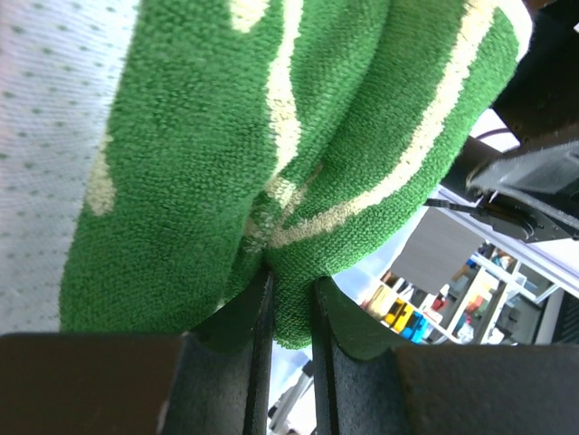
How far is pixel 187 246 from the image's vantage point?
0.093 m

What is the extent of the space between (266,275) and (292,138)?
48mm

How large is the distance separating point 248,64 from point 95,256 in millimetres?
54

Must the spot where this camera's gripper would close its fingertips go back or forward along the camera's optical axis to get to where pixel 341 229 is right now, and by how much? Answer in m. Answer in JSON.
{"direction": "back", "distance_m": 0.033}

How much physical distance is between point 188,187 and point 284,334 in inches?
2.88

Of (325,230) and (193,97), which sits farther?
(325,230)

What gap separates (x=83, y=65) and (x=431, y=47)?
8.6cm

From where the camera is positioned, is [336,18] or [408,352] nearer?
[408,352]

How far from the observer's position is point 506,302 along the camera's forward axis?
4170mm

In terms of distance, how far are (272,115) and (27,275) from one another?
0.064 metres

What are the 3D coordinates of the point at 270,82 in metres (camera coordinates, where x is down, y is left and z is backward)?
(-0.033, 0.006, -0.085)

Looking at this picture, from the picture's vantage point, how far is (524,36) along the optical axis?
0.344 feet

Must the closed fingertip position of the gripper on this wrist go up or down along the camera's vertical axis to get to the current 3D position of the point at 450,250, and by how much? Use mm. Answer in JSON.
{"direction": "down", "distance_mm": 199}

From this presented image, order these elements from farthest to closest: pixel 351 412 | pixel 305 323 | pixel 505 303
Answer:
pixel 505 303, pixel 305 323, pixel 351 412

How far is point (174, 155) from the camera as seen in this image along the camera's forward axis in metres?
0.077

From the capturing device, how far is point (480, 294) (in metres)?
4.294

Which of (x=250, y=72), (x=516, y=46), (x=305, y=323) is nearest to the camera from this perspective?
(x=250, y=72)

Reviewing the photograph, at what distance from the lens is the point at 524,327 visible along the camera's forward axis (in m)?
3.991

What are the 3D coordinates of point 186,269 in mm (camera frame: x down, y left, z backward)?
(14, 30, -96)

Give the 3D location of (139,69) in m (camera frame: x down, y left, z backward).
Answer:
(-0.028, 0.029, -0.064)

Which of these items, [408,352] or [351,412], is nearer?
[408,352]

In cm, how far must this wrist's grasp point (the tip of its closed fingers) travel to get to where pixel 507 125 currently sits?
15.5

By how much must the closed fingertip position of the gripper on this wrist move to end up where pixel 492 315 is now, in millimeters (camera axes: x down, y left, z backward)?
(1102, -2316, -3961)

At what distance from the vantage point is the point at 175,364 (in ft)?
0.104

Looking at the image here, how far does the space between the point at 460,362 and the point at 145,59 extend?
0.223 ft

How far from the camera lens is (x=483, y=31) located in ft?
0.314

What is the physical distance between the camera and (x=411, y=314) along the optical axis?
177.07 inches
